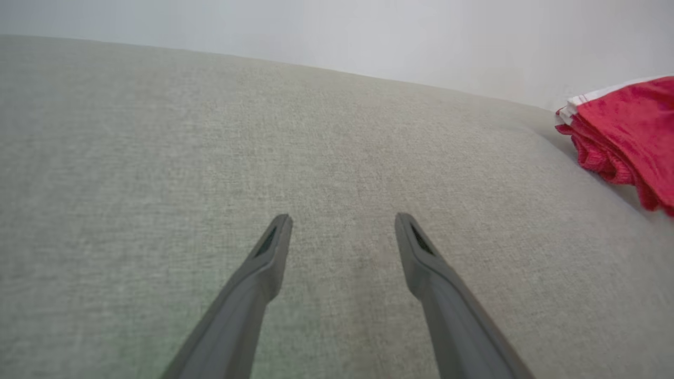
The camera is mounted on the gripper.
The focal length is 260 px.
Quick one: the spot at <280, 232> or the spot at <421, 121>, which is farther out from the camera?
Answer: Probably the spot at <421, 121>.
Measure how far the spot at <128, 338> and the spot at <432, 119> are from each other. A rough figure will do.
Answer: Just about 10 inches.
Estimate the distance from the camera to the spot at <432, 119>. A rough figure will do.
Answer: The depth is 10 inches.
